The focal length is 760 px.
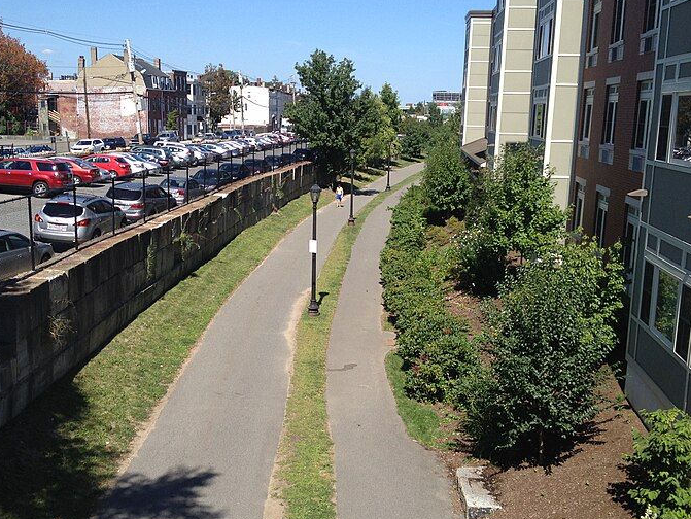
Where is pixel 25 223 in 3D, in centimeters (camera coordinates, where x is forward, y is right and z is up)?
(1923, -819, 91)

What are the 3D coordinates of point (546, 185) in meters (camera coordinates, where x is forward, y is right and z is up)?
(18.80, 4.96, 1.82)

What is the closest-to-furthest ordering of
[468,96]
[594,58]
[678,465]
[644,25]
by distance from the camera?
[678,465]
[644,25]
[594,58]
[468,96]

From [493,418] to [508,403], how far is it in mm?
627

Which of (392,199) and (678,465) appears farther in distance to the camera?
(392,199)

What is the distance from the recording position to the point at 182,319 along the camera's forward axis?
1994 centimetres

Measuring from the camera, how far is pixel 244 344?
745 inches

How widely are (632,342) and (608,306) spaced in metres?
0.97

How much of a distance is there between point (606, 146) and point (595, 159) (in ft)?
3.14

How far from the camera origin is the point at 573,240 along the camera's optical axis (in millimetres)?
21523

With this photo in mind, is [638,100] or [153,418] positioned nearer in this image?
[153,418]

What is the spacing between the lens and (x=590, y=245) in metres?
15.3

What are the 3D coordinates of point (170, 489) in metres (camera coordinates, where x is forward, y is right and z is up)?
(11.38, -2.65, -3.48)

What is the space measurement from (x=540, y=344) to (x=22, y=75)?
72313mm

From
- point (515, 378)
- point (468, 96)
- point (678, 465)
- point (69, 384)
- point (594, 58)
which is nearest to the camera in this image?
point (678, 465)

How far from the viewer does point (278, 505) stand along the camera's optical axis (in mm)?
11152

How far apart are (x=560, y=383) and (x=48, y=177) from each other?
29.8 m

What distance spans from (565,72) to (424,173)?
1370 centimetres

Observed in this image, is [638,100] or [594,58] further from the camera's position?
[594,58]

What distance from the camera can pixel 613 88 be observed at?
19519mm

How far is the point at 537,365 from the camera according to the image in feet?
35.5

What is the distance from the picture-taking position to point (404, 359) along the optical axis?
1693 centimetres

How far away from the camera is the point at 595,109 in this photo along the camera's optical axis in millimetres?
20783
